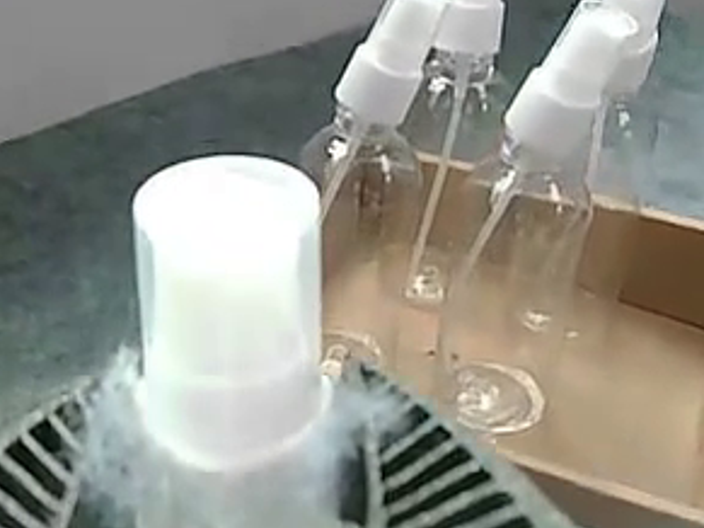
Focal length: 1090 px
If I'm looking through this camera, how far away is the cardboard box at (695, 277)?
A) 47.3 in
B) 10.5 in
C) 28.7 in
D) 17.4 in
D)
Estimate the true distance between the cardboard box at (695, 277) and pixel (8, 122).
A) 7.6 in
B) 20.2 in
C) 12.4 in
C)
Work out how much farther pixel (632, 461) lies from the camera than pixel (90, 422) does.
A) 3.2 in
B) 10.7 in
C) 5.9 in
D) 19.6 in
B)
How far does pixel (422, 282) lie from the point of view of this shot?
A) 9.4 in
B) 34.5 in
C) 65.8 in
D) 18.0 in
D)
Could you estimate how far pixel (557, 124) is from the camera?
A) 13.1 in
B) 27.6 in
A)
Looking at this photo, what's the depth of pixel (272, 386)?
A) 8.0 in
B) 4.4 in
B)
